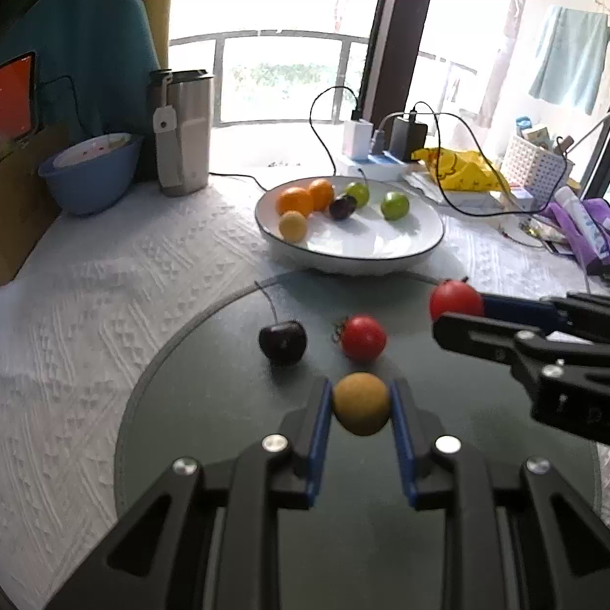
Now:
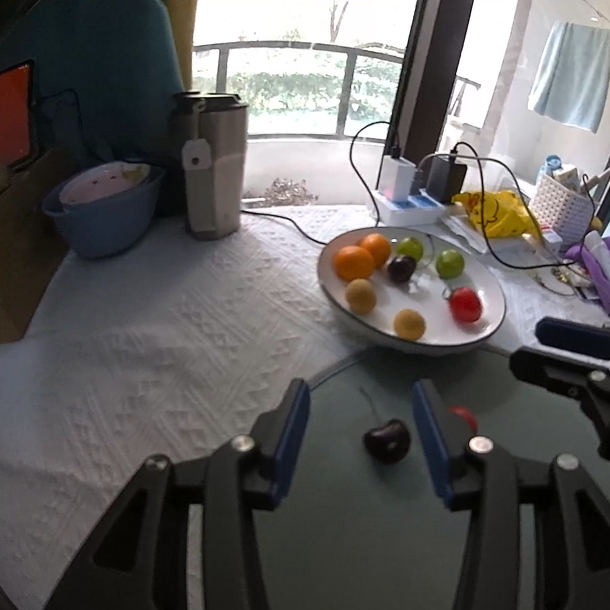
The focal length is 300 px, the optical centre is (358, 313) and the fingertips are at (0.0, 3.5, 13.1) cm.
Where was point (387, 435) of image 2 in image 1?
[280, 333]
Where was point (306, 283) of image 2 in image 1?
[252, 223]
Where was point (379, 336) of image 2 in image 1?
[302, 255]
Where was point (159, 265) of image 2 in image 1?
[132, 216]
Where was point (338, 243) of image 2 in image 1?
[282, 188]
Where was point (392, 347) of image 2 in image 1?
[313, 267]
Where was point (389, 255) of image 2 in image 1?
[332, 197]
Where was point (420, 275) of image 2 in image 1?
[362, 215]
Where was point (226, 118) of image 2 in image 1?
[192, 88]
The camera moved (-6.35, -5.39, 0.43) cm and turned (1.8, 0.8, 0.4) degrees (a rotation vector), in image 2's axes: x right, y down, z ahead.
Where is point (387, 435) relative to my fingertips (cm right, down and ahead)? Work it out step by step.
In image 1: (280, 333)
Lens distortion: small
Corrected for the turn = (280, 333) rotated by (-1.8, -0.8, -0.4) degrees = (275, 343)
Shift in x = 275 - 387 = -112 px
Pixels from centre = 275 - 358 = -83 px
Depth = (focal length * move right - pixels from centre * move ahead) / shift = (300 * (-6.35) - (-83) * 0.43) / (-112) = (-1905 - (-35.69)) / (-112) = -1869.31 / (-112) = 16.7 cm
Right of the camera: about 1.7 cm
Down from the camera: about 7.2 cm
Offset = (right, down, depth) - fingertips = (1.7, 7.2, 16.7) - (0.0, 3.5, 13.1) = (1.7, 3.7, 3.6) cm
Between the fingers? no
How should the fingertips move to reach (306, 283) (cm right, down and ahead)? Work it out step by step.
In image 1: (252, 223)
Lens distortion: too large to triangulate
Depth: about 28.0 cm
Right of the camera = (x - centre x) * depth / focal length = (306 - 358) * 28.0 / 300 = -4.9 cm
Down from the camera = (y - centre y) * depth / focal length = (283 - 313) * 28.0 / 300 = -2.8 cm
Offset = (right, down, depth) - fingertips = (-4.9, -2.8, 28.0) - (0.0, 3.5, 13.1) = (-4.9, -6.3, 14.9) cm
Between the fingers? no
